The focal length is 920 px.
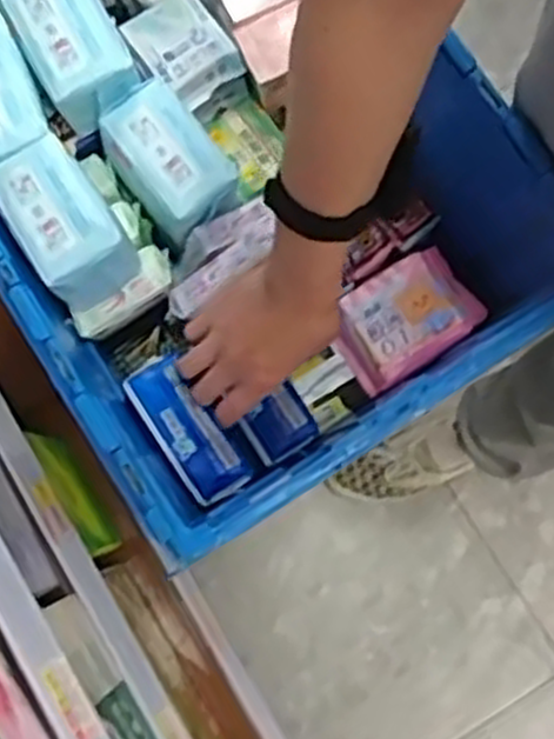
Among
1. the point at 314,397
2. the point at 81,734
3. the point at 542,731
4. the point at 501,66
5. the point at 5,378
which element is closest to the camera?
the point at 81,734

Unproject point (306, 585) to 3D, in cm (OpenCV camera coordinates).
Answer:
(4.4, 32.5, 141.3)

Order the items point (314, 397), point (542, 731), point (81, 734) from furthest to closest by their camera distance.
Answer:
point (542, 731) → point (314, 397) → point (81, 734)

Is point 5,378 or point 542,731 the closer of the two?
point 5,378

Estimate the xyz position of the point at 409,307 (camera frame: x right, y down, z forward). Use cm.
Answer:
(12.5, -5.9, 87.4)

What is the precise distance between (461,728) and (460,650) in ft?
0.365

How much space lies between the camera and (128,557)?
131.5cm

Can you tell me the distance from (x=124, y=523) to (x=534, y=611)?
636mm

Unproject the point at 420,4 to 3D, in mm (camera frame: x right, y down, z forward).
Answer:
(69, -176, 441)

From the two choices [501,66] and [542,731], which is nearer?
[501,66]

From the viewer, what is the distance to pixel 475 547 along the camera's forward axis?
4.736 ft

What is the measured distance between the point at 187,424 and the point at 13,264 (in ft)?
0.636

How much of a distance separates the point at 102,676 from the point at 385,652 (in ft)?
2.213

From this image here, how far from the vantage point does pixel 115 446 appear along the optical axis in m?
0.688

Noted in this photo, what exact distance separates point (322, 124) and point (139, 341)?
0.431 m

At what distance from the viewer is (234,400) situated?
2.403ft

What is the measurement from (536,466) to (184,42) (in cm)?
71.8

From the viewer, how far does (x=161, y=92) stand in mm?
765

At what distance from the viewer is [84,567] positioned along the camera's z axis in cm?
97.5

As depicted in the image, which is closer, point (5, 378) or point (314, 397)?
point (314, 397)

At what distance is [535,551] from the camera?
4.712 feet

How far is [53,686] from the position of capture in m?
0.696

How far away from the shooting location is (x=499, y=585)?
1441 millimetres
